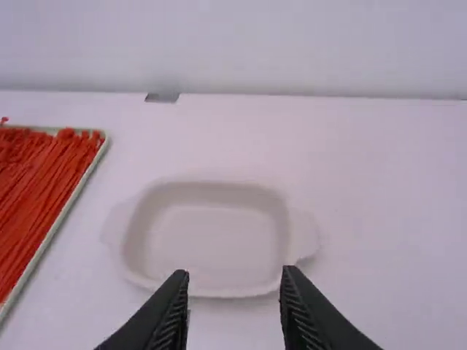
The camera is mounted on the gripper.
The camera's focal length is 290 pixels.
Along the tool axis, the shallow white dish at (303, 236) sits beyond the tool tip by 19.4 centimeters.
Seen from the wrist camera, the shallow white dish at (303, 236) is offset from the fingertips by 7.6 centimeters to the right.
